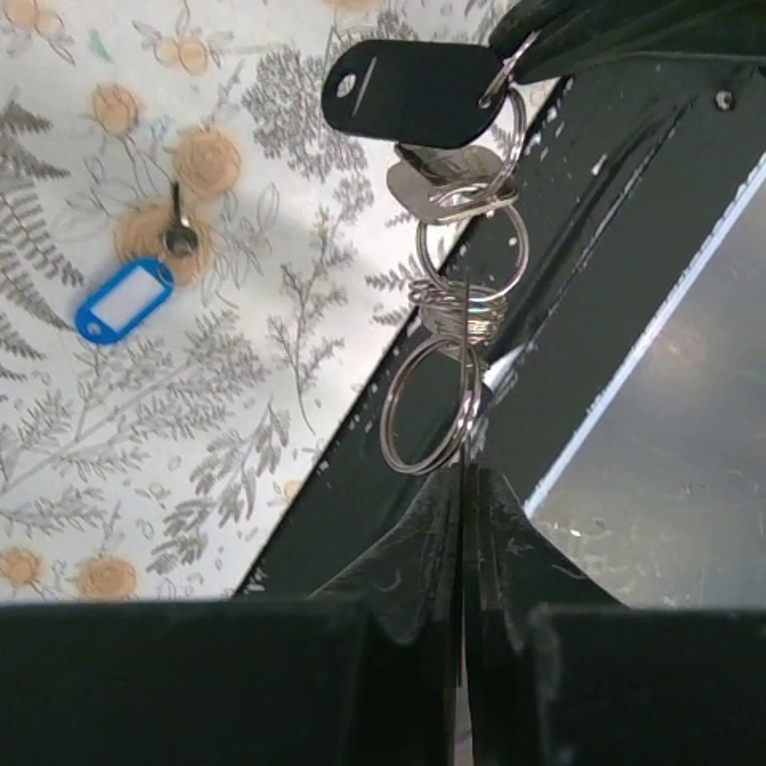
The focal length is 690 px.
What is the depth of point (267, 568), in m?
0.37
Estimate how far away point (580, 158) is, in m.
0.35
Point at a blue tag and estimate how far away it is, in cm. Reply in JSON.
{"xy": [138, 288], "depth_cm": 30.0}
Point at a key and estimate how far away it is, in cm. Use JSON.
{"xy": [406, 86], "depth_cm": 14.0}
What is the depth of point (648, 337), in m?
0.40
